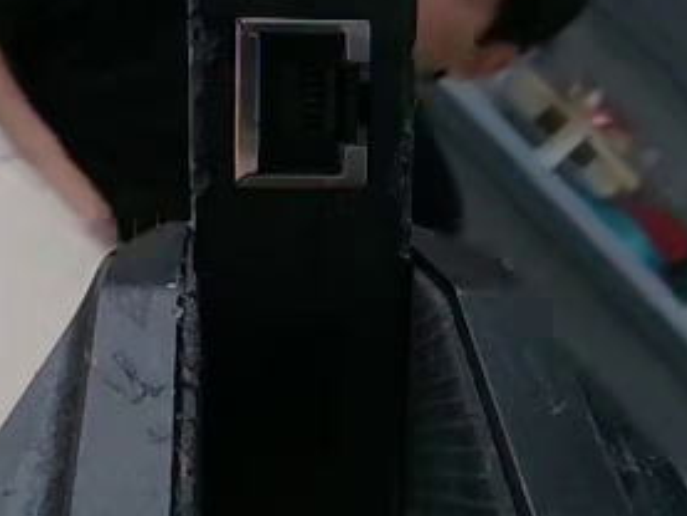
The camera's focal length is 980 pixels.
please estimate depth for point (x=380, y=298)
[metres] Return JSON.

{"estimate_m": 0.090}

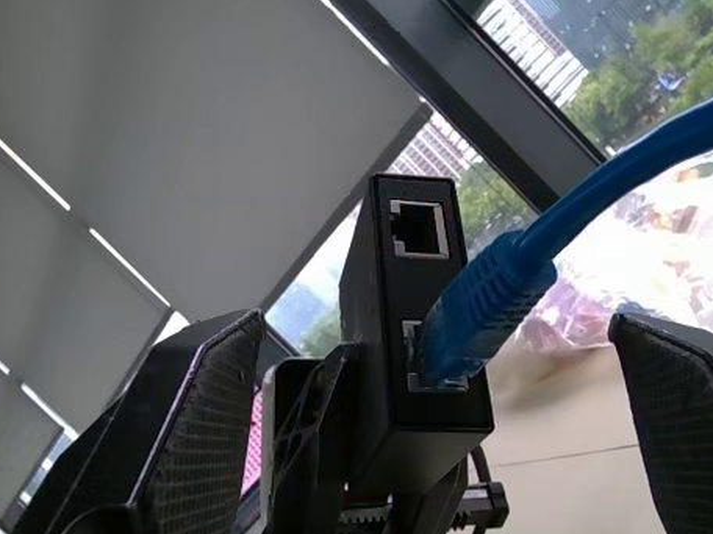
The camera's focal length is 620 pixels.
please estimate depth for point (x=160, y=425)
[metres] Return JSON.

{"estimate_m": 0.066}

